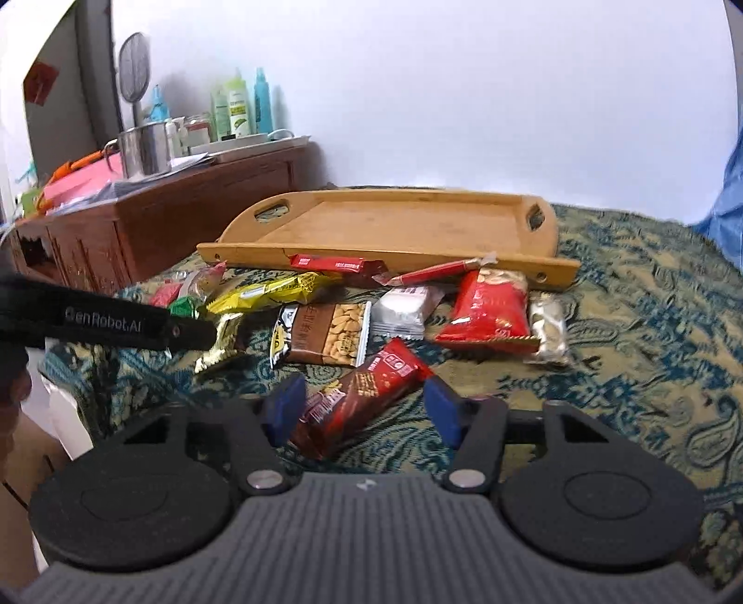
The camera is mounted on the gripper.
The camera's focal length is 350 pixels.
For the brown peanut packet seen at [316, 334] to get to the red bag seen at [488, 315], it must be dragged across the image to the right.
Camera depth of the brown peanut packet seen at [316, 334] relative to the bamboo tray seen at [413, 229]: closer.
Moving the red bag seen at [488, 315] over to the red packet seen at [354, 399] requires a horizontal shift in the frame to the left.
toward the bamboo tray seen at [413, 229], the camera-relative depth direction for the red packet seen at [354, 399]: farther
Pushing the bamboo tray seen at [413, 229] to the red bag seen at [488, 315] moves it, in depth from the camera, closer
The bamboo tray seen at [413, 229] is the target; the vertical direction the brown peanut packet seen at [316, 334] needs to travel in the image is up.
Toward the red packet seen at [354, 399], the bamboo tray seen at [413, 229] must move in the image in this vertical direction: down.
